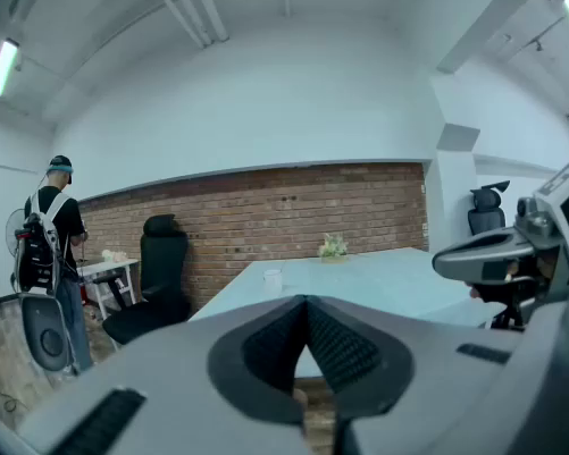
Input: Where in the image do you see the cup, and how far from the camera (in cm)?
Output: x=273, y=278, 68 centimeters
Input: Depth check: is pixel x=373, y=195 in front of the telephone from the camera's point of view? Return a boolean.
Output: I don't see the telephone anywhere in the frame.
